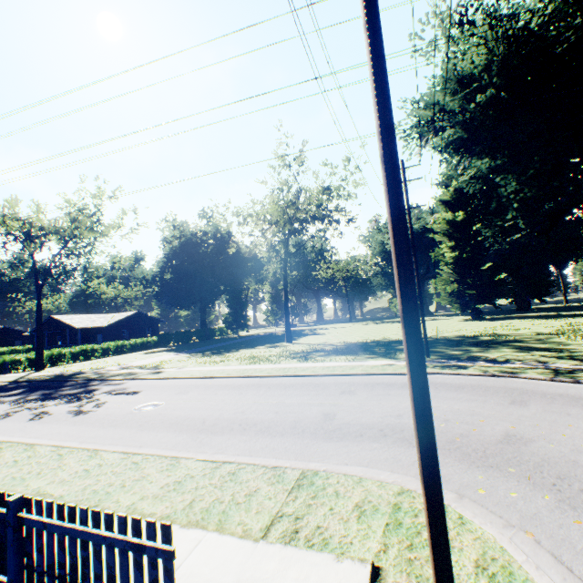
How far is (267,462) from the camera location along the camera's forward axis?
6.30m

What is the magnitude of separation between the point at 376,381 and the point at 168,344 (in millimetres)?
47136

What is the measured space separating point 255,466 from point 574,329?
93.3 ft

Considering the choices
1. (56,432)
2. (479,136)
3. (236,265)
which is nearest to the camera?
(56,432)

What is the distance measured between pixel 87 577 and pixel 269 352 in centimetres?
2386

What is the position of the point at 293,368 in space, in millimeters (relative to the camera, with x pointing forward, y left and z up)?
(17203, -134, -4543)

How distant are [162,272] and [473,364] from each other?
51.1m

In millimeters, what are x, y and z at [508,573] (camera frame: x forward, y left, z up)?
(3262, -2431, -3155)

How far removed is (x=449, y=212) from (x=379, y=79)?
48.5 metres

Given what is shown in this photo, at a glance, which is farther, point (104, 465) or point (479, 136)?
point (479, 136)

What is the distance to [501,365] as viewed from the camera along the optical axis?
13.0 meters

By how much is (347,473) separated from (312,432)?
243 cm

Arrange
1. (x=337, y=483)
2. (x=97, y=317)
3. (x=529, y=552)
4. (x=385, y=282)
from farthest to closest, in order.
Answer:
(x=385, y=282) > (x=97, y=317) > (x=337, y=483) > (x=529, y=552)

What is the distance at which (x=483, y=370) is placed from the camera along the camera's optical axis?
12.5m

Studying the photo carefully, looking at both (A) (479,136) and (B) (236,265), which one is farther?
(B) (236,265)

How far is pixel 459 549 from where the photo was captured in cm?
363

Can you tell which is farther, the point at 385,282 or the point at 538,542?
the point at 385,282

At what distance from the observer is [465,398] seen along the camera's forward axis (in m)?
9.40

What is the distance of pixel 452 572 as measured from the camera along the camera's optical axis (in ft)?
10.2

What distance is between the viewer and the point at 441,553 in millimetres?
3148

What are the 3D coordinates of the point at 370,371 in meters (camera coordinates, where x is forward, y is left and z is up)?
(14.45, -3.91, -3.95)

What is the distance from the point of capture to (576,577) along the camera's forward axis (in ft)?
10.6

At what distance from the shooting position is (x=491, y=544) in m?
3.67
